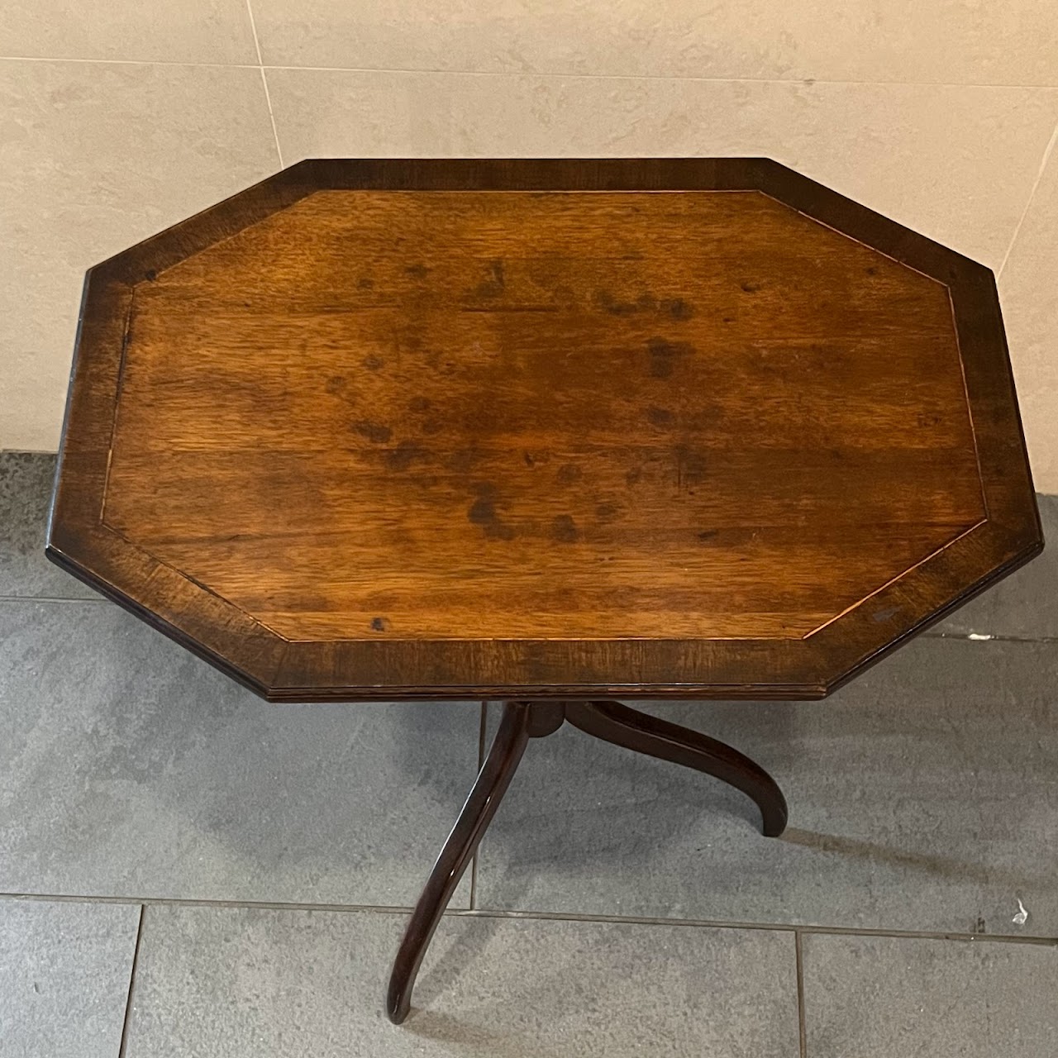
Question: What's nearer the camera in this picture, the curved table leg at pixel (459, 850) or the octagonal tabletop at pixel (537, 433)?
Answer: The octagonal tabletop.

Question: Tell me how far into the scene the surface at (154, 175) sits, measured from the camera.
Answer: 150 cm.

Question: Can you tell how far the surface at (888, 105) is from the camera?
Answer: 142 cm.

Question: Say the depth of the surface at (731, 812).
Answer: 161 cm.

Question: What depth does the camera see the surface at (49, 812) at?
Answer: 161 cm.

